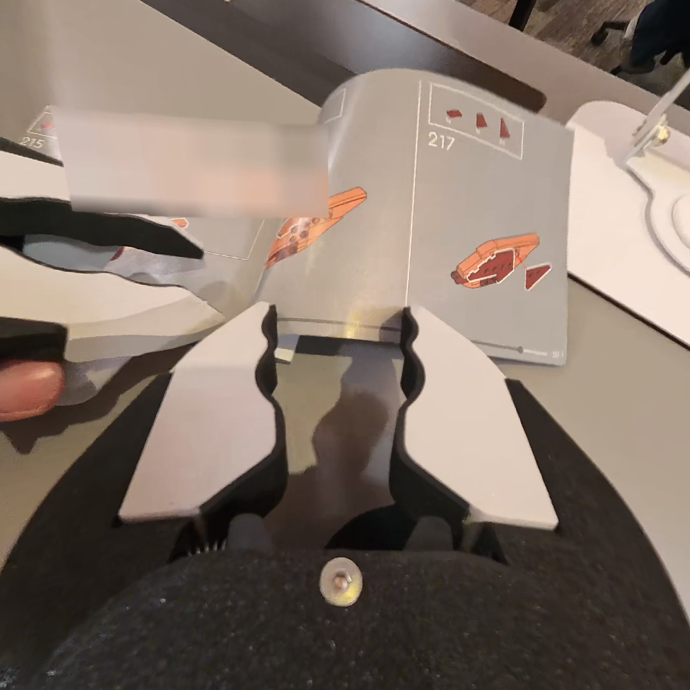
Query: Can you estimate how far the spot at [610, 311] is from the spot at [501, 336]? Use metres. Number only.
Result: 0.084
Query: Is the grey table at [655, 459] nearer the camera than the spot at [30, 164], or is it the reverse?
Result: spot at [30, 164]
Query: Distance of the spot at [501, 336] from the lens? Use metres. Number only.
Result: 0.163
